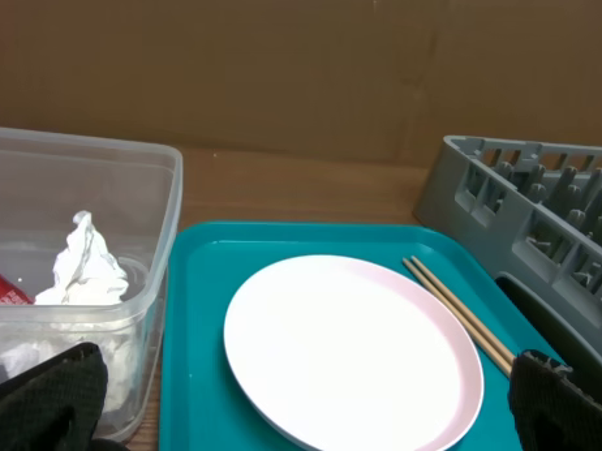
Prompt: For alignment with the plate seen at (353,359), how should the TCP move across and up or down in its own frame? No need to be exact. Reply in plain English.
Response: Go 0.03 m right and 0.16 m down.

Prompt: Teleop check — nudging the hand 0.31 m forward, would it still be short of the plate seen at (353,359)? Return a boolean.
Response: false

